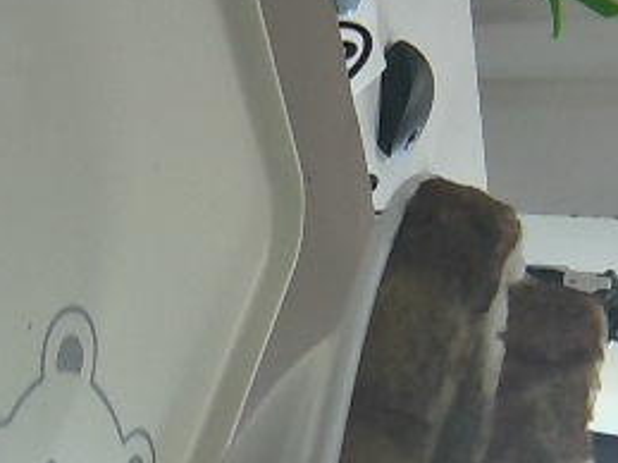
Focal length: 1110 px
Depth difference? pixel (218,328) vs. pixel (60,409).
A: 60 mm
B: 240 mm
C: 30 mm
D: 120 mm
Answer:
D
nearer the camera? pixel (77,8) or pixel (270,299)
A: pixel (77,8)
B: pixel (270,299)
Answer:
A
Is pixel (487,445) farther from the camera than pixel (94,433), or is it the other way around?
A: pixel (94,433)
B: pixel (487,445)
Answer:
A
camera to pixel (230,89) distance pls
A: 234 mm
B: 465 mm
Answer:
B
